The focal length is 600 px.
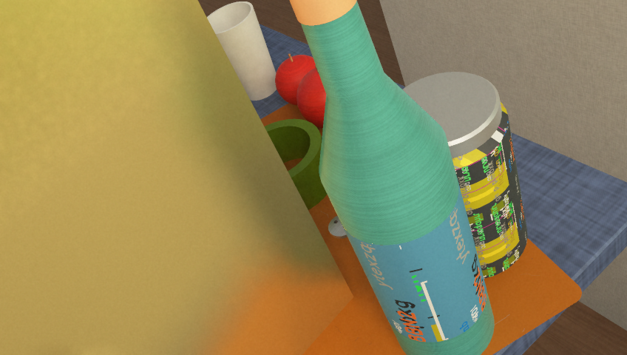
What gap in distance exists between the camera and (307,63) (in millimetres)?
703

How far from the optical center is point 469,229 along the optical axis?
1.251ft

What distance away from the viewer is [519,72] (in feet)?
3.208

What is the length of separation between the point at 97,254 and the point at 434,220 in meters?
0.189

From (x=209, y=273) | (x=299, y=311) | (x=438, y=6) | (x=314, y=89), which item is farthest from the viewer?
(x=438, y=6)

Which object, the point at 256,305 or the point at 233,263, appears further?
the point at 256,305

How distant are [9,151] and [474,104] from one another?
280 millimetres

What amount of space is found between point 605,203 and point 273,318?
0.286 meters

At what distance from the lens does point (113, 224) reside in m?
0.335

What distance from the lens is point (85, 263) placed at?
1.088 ft

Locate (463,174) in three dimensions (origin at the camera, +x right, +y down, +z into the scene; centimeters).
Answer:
(9.9, -0.2, 39.9)

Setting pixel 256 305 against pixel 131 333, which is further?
pixel 256 305

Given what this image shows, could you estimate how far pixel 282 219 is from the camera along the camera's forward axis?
0.424 m

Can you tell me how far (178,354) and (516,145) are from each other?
1.192ft

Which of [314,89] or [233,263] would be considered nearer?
[233,263]

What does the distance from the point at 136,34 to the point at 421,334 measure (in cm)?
26.5

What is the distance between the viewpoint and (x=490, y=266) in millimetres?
467

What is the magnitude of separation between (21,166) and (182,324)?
6.10 inches

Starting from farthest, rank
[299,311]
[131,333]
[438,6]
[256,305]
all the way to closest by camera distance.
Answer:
[438,6] → [299,311] → [256,305] → [131,333]

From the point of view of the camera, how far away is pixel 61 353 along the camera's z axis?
1.115ft

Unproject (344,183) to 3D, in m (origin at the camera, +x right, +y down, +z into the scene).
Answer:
(0.017, 0.003, 0.324)

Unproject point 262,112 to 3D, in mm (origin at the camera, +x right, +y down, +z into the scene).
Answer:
(-65, -83, 761)

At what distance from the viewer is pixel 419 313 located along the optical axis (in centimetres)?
39.1
